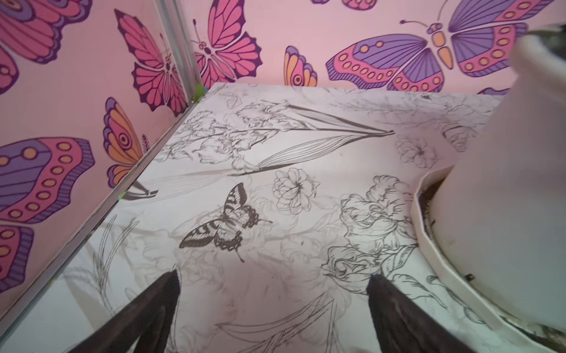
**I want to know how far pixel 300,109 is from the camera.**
It's roughly 34.8 centimeters from the lens.

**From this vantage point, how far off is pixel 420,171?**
I'd estimate 24.2 centimeters.

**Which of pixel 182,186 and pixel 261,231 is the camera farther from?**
Pixel 182,186 is further away.

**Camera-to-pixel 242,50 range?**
It's 40.4 centimeters away.

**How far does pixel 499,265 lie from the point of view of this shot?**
13.3 centimeters, roughly.

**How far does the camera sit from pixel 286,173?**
25.0 centimeters, roughly.

